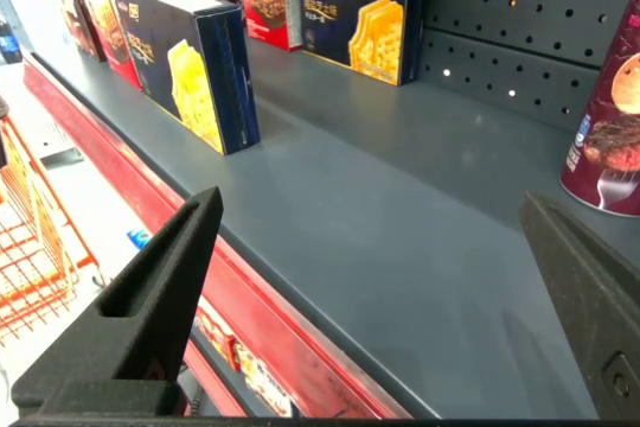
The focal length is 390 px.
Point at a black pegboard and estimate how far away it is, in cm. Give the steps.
Pixel: (538, 87)
Edges: (498, 104), (511, 49)
Size in the image = √((511 - 498)² + (104 - 49)²) = 57 px
Actual size ≈ 5.4 cm
Distance = focal length × actual size / size in the image = 390 × 5.4 / 57 = 36.9 cm
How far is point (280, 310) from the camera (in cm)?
20.8
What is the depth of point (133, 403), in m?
0.060
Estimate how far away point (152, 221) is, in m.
0.318
